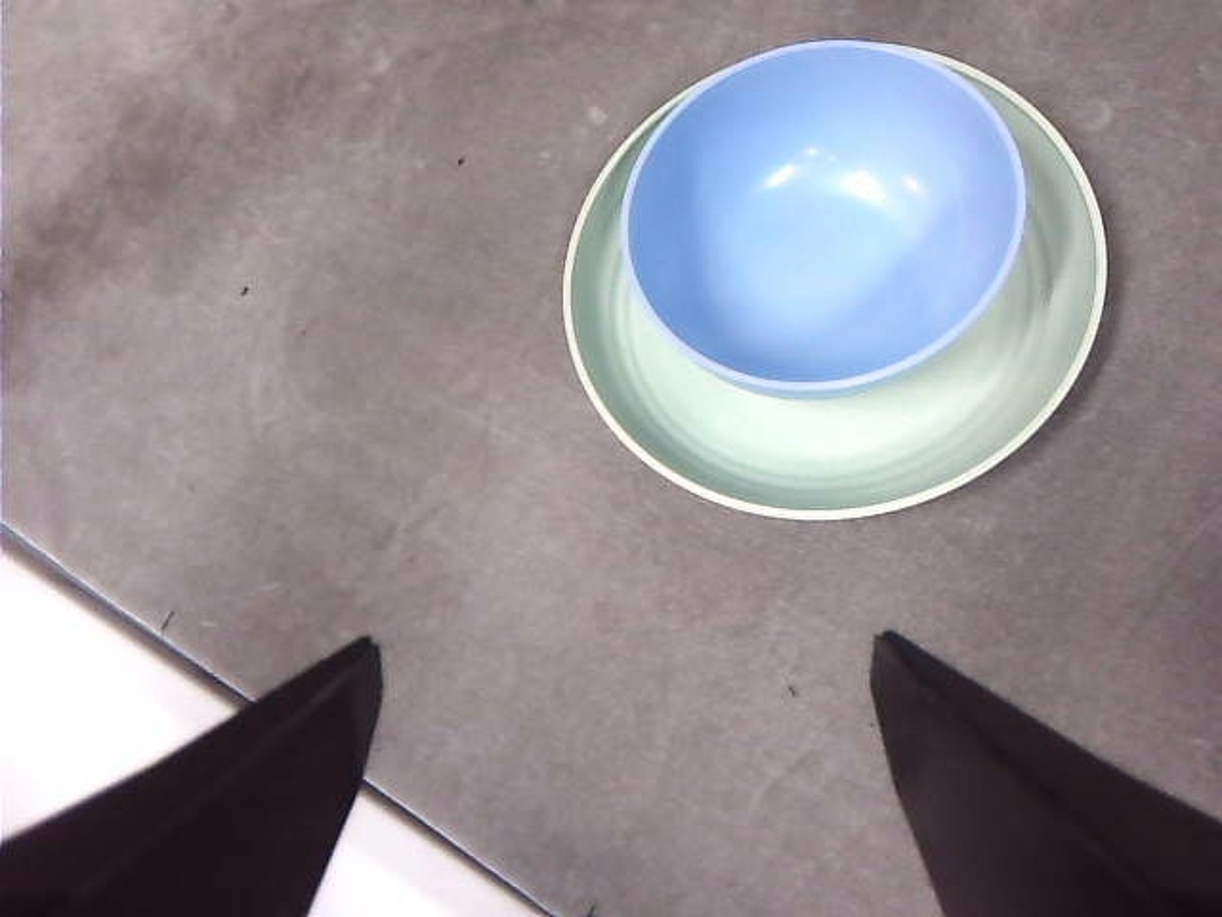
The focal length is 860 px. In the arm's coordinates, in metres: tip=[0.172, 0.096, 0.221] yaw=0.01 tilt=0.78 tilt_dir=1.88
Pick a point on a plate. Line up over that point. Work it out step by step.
Plate: pixel (804, 449)
Going straight down, the gripper lands at: (780, 740)
Offset right in the picture: about 0.016 m
Offset up in the picture: about 0.107 m
Picture right, in the arm's axes = (cos(yaw), sin(yaw)) = (cos(0.01), sin(0.01)) = (1.000, 0.010)
Picture up, in the arm's axes = (-sin(yaw), cos(yaw)) = (-0.010, 1.000)
Move = offset right * picture right + offset up * picture up = 0.016 * (1.000, 0.010) + 0.107 * (-0.010, 1.000) = (0.015, 0.107) m
New position = tip + move = (0.172, 0.096) + (0.015, 0.107) = (0.187, 0.203) m
Distance to move = sqrt(0.015^2 + 0.107^2) = 0.108 m
Lined up already (within 0.02 m)? 0.108 >= 0.02, so no
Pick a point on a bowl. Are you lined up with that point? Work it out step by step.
Bowl: pixel (825, 209)
Going straight down, the gripper lands at: (780, 740)
Offset right in the picture: about 0.031 m
Offset up in the picture: about 0.214 m
Picture right, in the arm's axes = (cos(yaw), sin(yaw)) = (cos(0.01), sin(0.01)) = (1.000, 0.010)
Picture up, in the arm's axes = (-sin(yaw), cos(yaw)) = (-0.010, 1.000)
Move = offset right * picture right + offset up * picture up = 0.031 * (1.000, 0.010) + 0.214 * (-0.010, 1.000) = (0.029, 0.214) m
New position = tip + move = (0.172, 0.096) + (0.029, 0.214) = (0.201, 0.310) m
Distance to move = sqrt(0.029^2 + 0.214^2) = 0.216 m
Lined up (within 0.02 m)? 0.216 >= 0.02, so no
